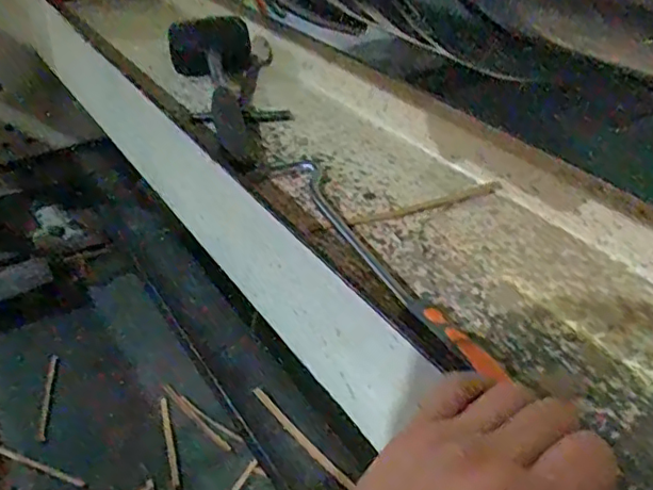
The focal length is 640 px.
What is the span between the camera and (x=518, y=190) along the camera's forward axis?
0.528m

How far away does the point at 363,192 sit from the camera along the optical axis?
1.794 feet

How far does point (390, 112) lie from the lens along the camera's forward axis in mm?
667

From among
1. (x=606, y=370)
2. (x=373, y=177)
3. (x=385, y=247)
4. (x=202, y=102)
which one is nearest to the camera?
(x=606, y=370)

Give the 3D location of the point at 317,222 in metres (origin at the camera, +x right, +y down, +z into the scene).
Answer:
(-0.007, -0.018, 0.510)

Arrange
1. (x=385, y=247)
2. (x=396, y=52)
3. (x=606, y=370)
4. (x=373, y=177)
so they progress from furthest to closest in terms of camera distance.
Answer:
(x=396, y=52) > (x=373, y=177) > (x=385, y=247) > (x=606, y=370)

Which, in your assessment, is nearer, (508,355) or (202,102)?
(508,355)

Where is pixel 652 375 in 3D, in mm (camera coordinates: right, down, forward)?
(186, 75, 377)

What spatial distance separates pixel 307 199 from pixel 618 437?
293mm

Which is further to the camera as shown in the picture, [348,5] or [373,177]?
[348,5]

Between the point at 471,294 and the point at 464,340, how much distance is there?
0.078 m

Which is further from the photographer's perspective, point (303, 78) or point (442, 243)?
point (303, 78)

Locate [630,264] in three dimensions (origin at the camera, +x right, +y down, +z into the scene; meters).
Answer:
(0.210, 0.014, 0.455)

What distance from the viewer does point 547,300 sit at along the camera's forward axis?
43.3 centimetres

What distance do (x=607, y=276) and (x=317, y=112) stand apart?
37.6 cm

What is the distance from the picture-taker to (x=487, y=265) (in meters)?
0.466

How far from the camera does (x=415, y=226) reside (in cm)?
50.4

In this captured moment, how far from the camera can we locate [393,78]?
0.674 m

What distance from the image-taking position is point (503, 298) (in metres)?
0.433

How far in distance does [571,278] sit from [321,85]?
43.9 cm

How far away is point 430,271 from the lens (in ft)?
1.519

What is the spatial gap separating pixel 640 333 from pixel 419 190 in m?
0.205

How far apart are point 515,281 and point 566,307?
3.8cm
